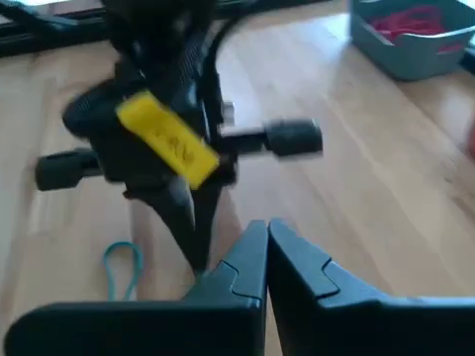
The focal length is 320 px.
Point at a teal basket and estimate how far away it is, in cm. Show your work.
Position in the image: (412, 58)
Endpoints: (352, 40), (470, 40)
Span in the image = 470 − 352 = 118 px
Actual span ≈ 13.2 cm
Depth = focal length × actual span ÷ span in the image = 320 × 13.2 ÷ 118 = 35.8 cm
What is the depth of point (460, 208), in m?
0.263
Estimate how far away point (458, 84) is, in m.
0.368
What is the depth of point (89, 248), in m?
0.256
